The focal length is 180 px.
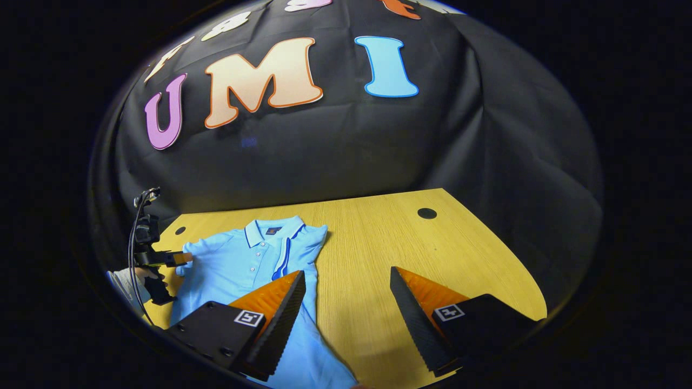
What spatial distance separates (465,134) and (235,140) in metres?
0.769

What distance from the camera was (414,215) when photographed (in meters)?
0.431

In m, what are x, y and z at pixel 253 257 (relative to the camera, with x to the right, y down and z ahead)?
(-0.204, 0.146, 0.321)

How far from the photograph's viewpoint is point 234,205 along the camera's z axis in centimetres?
51.1

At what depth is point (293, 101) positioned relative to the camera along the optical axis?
365 millimetres

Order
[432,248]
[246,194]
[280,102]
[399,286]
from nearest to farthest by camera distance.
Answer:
[399,286]
[432,248]
[280,102]
[246,194]

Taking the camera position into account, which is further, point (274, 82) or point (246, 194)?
point (246, 194)

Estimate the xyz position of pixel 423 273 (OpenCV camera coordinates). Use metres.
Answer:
(0.141, 0.154, 0.266)

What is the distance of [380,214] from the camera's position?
45.1cm

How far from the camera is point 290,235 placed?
15.35 inches

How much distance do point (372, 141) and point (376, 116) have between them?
3.17 inches

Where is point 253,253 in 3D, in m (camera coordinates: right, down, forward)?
(-0.209, 0.139, 0.332)

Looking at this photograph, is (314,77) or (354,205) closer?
(314,77)

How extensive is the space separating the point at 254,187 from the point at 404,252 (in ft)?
1.527

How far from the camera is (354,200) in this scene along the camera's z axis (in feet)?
1.743

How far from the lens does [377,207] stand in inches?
19.05

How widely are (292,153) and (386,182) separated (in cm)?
30.3

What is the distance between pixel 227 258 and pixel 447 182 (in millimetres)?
751

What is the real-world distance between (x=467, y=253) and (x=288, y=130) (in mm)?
543

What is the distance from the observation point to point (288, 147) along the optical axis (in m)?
0.432

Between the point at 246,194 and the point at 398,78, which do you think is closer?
the point at 398,78

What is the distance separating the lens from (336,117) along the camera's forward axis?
0.407 metres

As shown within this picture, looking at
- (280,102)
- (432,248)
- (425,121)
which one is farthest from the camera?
(425,121)
